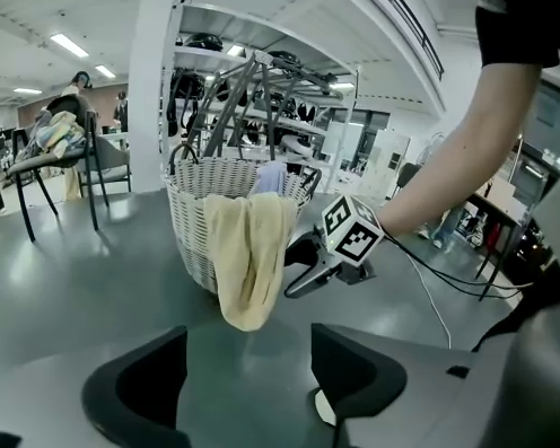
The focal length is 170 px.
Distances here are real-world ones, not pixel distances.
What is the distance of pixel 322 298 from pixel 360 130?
6.082 meters

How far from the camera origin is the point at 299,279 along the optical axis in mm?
292

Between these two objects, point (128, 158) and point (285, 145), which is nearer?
point (128, 158)

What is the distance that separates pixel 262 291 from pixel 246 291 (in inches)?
1.06

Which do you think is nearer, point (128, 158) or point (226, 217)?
point (226, 217)

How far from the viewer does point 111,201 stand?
2.929 ft

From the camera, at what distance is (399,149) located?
390.7 centimetres

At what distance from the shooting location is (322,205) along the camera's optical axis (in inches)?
69.68

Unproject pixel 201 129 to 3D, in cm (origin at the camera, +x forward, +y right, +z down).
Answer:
(94.9, -47.3, -61.7)

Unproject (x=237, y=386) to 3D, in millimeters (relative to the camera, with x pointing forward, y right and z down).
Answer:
(305, -89, 403)

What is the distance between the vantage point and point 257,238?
0.253m

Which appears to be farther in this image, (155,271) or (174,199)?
(155,271)

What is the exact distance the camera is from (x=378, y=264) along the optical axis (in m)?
1.034

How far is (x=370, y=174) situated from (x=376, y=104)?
7.248 ft

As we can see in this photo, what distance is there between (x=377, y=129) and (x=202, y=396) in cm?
641.2

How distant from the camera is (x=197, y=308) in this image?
465mm

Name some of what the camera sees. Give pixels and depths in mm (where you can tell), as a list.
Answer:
- white wicker laundry basket (192, 205): 264 mm
- bluish garment (270, 177): 575 mm
- metal rack (251, 88)
- cream waffle cloth (250, 256): 262 mm

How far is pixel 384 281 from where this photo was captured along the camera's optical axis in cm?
88.7
